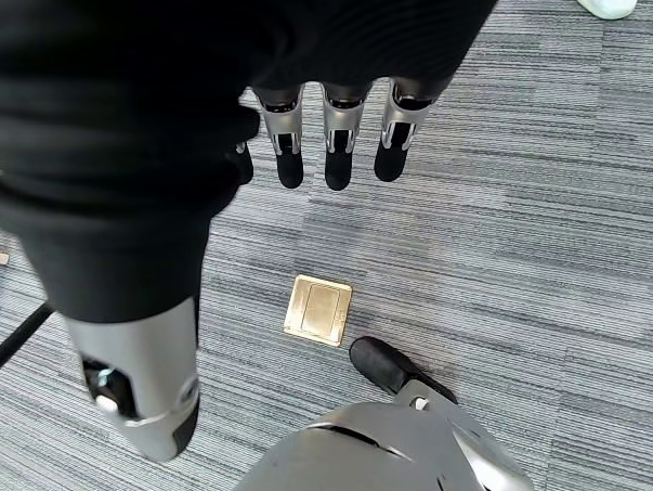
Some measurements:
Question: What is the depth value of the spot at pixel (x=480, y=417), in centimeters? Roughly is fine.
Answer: 53 cm

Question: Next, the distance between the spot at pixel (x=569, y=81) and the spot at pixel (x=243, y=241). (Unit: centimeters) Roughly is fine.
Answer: 62 cm

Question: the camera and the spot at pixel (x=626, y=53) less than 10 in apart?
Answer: no

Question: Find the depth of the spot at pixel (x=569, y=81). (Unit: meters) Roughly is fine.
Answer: 0.61 m

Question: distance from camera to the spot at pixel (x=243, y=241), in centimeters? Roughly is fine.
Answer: 64 cm

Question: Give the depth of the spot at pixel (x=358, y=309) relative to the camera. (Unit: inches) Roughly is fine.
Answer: 23 in

